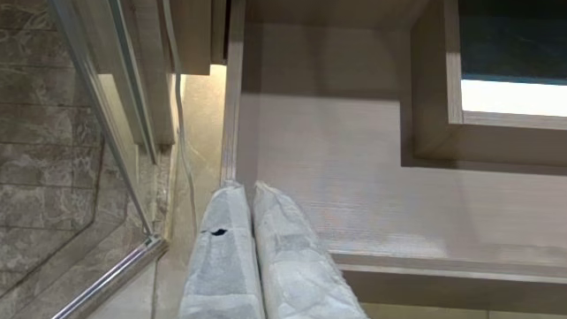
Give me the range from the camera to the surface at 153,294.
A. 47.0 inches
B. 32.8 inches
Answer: B
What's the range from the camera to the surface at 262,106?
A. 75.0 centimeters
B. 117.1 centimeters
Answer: A
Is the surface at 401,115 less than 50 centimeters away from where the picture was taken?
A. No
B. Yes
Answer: A
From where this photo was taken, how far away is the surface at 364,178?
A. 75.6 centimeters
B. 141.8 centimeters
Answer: A
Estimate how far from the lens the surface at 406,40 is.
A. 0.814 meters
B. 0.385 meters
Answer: A
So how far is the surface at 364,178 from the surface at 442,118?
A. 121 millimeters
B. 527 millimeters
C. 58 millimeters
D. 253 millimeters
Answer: A
